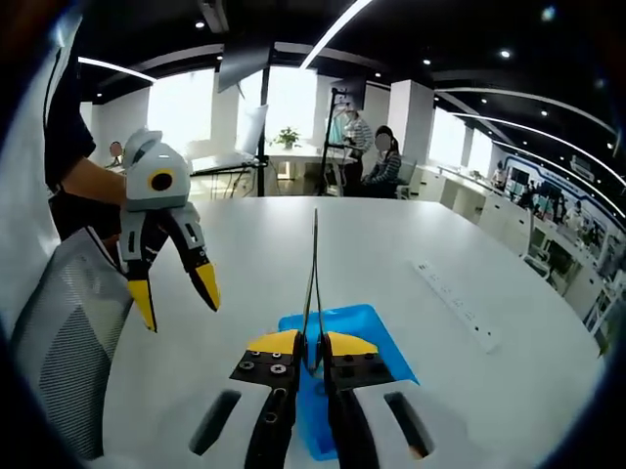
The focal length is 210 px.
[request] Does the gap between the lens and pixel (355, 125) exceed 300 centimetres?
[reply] No
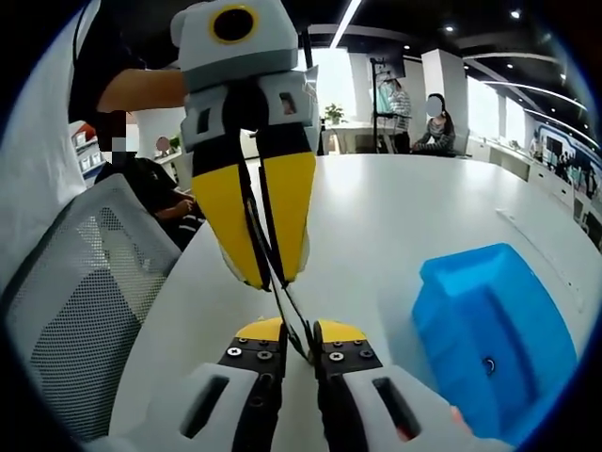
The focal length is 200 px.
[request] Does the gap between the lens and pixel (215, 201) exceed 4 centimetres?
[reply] Yes
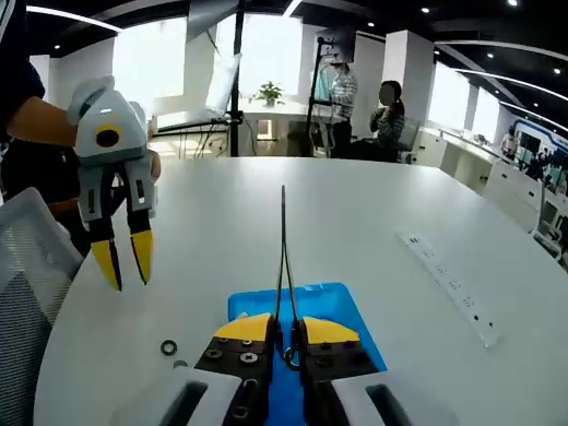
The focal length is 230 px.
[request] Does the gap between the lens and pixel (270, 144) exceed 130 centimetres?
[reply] Yes
